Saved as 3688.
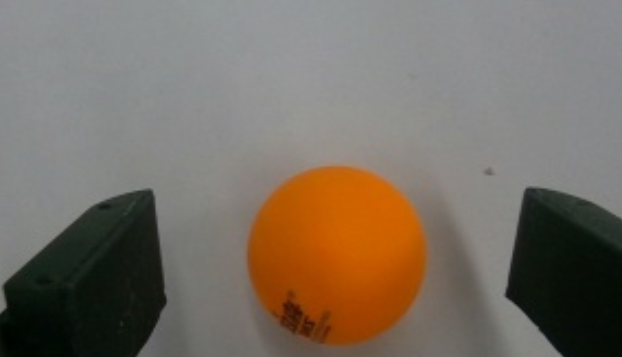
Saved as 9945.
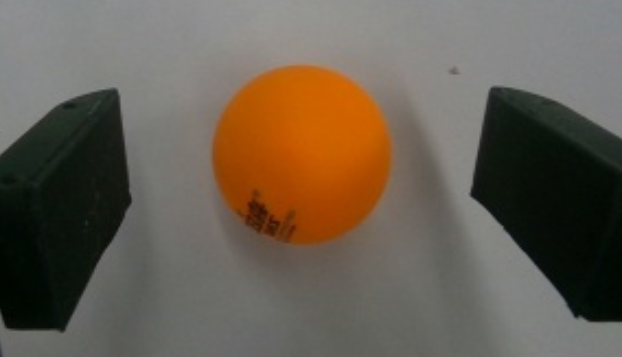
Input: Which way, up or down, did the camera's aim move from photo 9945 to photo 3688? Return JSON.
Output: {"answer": "up"}
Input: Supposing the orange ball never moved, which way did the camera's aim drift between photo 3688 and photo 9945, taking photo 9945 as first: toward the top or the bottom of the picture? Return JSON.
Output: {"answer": "the top"}
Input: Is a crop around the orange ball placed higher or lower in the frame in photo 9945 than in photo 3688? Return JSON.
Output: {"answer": "higher"}
